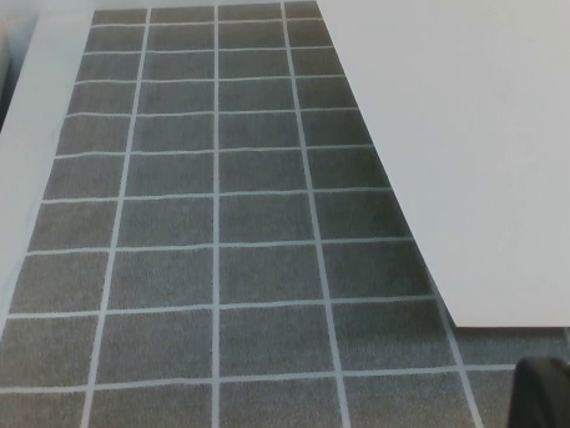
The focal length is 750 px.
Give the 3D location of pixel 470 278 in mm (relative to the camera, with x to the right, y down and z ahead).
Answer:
(77, 27, 314)

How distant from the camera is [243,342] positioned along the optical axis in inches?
12.93

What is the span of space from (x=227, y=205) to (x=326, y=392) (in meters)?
0.134

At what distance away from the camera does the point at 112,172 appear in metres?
0.432

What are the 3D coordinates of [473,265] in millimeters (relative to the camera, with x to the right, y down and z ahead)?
(79, 22, 319)

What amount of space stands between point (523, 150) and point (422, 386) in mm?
143

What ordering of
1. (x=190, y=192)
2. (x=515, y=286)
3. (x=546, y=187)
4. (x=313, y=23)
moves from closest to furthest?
(x=515, y=286), (x=546, y=187), (x=190, y=192), (x=313, y=23)

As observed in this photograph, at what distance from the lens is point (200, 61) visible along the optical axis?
537 mm

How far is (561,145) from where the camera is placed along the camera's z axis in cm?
38.8

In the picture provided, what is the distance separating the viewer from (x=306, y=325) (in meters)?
0.336

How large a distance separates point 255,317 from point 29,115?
237 millimetres

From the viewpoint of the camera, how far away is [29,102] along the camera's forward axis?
0.498 m

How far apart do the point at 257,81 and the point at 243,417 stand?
274 mm

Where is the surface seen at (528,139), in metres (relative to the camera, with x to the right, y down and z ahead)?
(0.125, -0.039, 0.392)

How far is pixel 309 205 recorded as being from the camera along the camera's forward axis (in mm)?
404

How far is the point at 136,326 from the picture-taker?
0.337 m

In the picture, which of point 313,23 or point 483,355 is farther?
point 313,23

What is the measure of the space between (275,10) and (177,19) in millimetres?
77

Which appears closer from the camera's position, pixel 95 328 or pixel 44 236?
pixel 95 328

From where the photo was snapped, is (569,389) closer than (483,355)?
Yes

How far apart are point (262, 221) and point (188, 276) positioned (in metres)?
0.054

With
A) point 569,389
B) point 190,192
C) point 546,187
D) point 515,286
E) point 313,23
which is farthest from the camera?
point 313,23

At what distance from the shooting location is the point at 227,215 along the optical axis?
39.9cm
